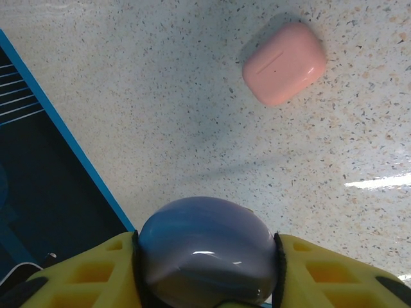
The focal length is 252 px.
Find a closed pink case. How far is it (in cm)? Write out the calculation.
Position in the image: (284, 62)
Opposite edges: (252, 91), (317, 38)
Apparent span = sqrt((317 - 252)^2 + (91 - 38)^2) = 84 px
Actual span ≈ 5.8 cm
Depth = focal length * actual span / apparent span = 252 * 5.8 / 84 = 17.4 cm
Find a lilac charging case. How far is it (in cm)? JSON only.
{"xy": [205, 247], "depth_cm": 7.3}
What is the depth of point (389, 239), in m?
0.212
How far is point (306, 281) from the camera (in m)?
0.060
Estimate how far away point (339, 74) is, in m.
0.177
